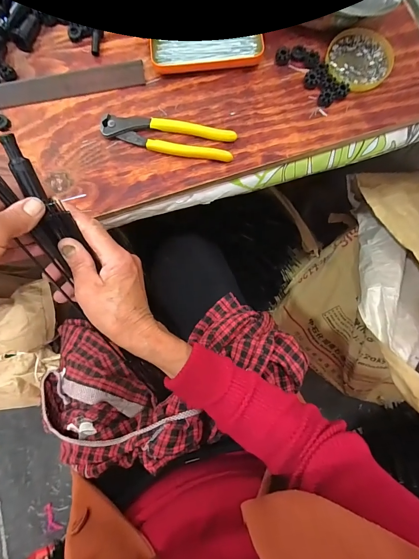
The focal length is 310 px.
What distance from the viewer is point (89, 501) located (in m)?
0.40

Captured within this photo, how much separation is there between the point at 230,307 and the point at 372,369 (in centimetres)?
53.5

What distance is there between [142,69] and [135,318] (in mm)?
333

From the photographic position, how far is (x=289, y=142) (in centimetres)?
38.7

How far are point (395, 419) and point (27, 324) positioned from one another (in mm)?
942

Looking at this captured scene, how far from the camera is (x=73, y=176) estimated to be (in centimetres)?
37.9

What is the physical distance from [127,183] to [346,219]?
0.69 metres

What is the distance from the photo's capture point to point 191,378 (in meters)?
0.30

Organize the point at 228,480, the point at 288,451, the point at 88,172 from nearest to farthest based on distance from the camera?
1. the point at 288,451
2. the point at 228,480
3. the point at 88,172

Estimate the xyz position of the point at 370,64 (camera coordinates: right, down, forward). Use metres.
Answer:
(0.214, -0.286, 0.407)

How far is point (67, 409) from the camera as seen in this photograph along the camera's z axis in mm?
477

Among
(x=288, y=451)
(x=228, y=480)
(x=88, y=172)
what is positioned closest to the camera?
(x=288, y=451)

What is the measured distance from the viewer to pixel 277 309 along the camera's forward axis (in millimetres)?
1044

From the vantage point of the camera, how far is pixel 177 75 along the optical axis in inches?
16.22

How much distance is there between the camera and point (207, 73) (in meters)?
0.41

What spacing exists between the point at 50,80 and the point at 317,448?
52.0 cm

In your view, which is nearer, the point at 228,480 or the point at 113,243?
the point at 113,243

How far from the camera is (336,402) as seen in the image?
1042 millimetres

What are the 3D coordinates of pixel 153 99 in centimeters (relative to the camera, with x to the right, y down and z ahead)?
(-7.4, -23.7, 40.2)

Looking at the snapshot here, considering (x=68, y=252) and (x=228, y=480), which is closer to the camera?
(x=68, y=252)

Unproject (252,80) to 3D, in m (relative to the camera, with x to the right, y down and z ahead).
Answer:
(0.057, -0.264, 0.405)

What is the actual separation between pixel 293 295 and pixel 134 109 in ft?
2.44

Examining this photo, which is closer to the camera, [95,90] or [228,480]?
[228,480]
